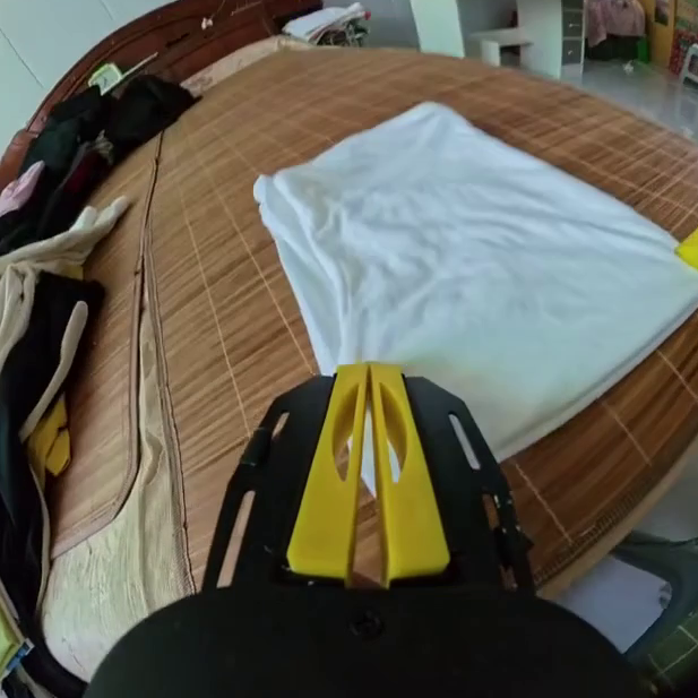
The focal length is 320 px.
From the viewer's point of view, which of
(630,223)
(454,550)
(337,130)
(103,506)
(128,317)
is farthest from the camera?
(337,130)

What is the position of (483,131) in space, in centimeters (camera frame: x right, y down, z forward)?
(16.0, -27.1, 32.4)

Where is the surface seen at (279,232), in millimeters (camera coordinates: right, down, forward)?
(-68, -115, 304)

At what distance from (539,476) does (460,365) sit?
0.072 meters

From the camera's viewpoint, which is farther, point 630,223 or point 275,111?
point 275,111

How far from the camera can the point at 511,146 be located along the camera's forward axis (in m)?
0.297

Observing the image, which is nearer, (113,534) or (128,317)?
(113,534)

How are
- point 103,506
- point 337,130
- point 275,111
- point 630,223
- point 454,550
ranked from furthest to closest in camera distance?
1. point 275,111
2. point 337,130
3. point 103,506
4. point 630,223
5. point 454,550

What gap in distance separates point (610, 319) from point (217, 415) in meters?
0.271

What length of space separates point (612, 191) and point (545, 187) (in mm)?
76

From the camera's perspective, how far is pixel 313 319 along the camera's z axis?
226 millimetres

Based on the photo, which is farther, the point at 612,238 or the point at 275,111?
the point at 275,111

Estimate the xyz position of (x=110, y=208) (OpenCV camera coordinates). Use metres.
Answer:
(-0.507, -0.306, 0.540)

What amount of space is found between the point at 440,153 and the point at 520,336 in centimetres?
24.1

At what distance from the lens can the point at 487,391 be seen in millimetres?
157

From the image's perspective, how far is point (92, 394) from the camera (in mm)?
309

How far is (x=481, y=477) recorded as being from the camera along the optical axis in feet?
0.245

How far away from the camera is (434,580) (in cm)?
5.5

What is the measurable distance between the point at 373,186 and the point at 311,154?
17.3cm

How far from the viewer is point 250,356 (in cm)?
24.8

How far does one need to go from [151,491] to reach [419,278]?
0.830ft

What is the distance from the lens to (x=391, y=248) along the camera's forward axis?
23.6cm

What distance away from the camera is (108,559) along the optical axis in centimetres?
17.3
